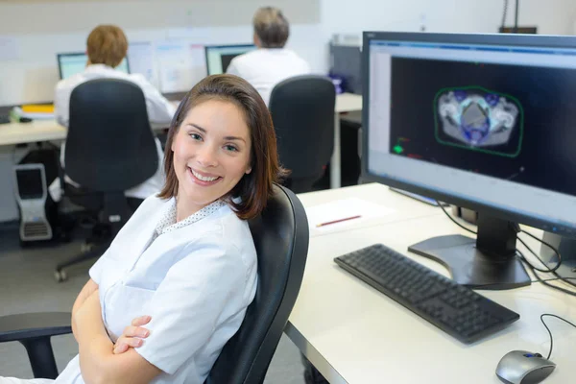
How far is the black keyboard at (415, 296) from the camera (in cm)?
106.0
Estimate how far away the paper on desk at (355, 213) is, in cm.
155.0
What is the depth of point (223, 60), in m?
3.625
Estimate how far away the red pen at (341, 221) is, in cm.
148.6
